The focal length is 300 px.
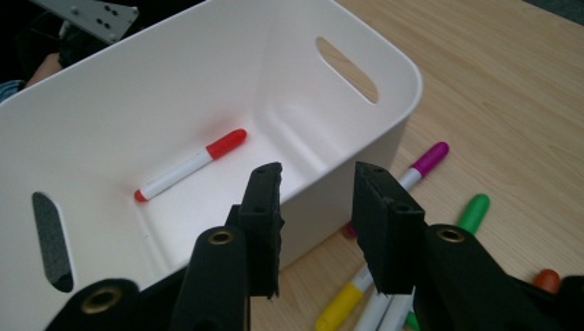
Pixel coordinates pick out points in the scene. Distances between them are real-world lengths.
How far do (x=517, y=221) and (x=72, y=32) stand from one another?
460 mm

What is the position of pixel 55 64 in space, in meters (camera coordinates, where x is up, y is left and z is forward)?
(0.109, 0.254, 0.320)

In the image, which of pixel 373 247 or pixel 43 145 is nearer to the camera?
pixel 373 247

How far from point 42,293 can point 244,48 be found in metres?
0.236

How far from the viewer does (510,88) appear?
1.108ft

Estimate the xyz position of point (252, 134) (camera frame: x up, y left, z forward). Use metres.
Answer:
(0.035, 0.044, 0.342)

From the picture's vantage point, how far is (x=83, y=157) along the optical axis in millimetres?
262

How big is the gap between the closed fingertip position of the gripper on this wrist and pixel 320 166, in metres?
0.200

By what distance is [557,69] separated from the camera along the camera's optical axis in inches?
13.49

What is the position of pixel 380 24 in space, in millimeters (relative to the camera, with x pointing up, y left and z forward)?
(197, -124, 416)

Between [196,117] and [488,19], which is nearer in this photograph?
[196,117]

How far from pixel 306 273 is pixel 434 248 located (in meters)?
0.218

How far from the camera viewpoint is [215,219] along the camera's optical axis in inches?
11.69

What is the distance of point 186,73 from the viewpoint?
0.269m

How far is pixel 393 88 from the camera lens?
20.2cm

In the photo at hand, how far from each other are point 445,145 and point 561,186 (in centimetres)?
10.8

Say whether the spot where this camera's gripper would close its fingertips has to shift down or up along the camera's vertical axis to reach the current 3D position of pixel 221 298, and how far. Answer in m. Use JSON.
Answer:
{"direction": "down", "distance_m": 0.017}

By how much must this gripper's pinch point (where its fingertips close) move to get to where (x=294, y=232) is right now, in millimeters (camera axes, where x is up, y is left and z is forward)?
(-36, 7, 80)

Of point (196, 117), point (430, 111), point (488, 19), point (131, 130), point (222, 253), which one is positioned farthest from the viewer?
point (488, 19)

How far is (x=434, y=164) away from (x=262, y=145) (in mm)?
178

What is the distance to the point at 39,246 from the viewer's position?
19.0 cm

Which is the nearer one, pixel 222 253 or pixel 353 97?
pixel 222 253

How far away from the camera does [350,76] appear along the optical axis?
1.223ft

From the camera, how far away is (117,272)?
0.792 ft

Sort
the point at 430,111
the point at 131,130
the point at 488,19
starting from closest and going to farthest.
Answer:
the point at 131,130 → the point at 430,111 → the point at 488,19

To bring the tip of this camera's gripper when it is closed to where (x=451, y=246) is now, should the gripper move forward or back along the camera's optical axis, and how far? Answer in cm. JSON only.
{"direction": "back", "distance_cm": 4.7}

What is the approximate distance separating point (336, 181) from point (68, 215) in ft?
0.694
